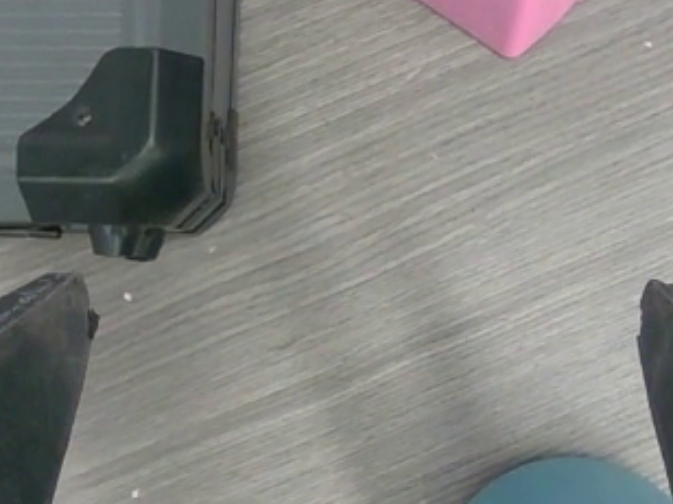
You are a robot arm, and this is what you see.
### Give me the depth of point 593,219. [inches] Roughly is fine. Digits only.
14

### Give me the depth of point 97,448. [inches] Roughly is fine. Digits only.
14

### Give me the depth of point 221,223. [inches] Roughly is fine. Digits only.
14

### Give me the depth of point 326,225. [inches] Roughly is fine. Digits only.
14

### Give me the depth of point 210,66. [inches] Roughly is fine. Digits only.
12

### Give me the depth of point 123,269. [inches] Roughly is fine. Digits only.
14

